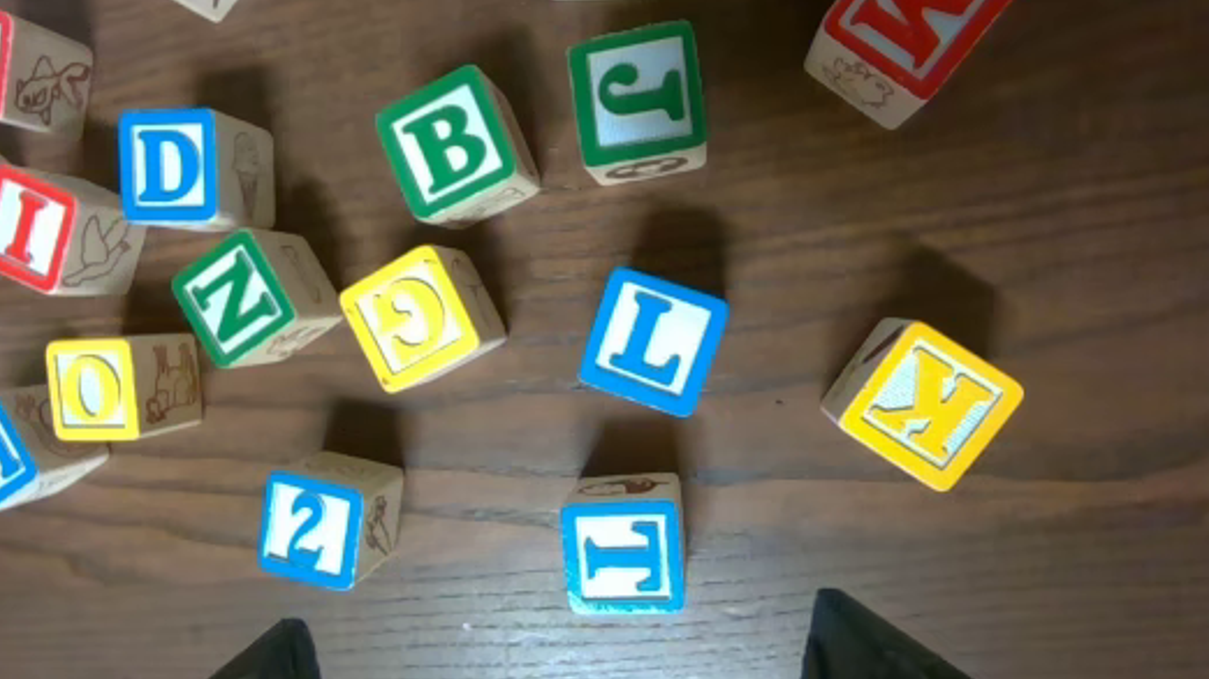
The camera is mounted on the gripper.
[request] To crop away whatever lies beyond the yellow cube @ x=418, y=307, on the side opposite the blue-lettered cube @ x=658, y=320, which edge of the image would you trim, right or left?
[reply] Left
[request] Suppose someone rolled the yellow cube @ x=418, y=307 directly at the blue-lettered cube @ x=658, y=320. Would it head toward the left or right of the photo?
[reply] Right
